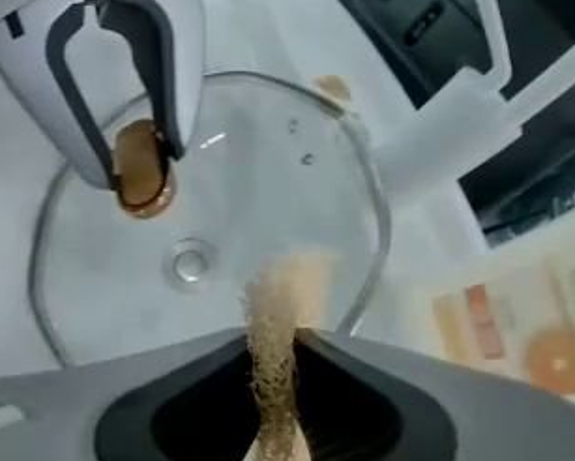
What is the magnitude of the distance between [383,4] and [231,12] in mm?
270

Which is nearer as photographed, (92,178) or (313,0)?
(92,178)

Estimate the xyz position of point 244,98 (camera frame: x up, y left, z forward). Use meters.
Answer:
(0.162, 0.054, 0.322)

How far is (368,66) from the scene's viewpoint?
11.18 inches

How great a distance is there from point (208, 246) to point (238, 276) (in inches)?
1.85

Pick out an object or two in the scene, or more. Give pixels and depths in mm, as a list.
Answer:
- lid (255,186): 314 mm
- knob (137,175): 142 mm

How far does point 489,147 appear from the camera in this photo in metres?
0.140

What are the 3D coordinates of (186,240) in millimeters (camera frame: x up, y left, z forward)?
(-13, 111, 304)

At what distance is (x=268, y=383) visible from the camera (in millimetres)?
92

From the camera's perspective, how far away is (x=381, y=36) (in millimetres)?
410

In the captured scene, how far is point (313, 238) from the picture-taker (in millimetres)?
241

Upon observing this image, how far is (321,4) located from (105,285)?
445 millimetres

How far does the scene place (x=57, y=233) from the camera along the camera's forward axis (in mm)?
231

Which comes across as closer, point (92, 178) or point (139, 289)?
point (92, 178)

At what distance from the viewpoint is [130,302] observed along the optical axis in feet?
0.845

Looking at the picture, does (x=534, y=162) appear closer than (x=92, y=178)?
No

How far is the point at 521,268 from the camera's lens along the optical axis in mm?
119
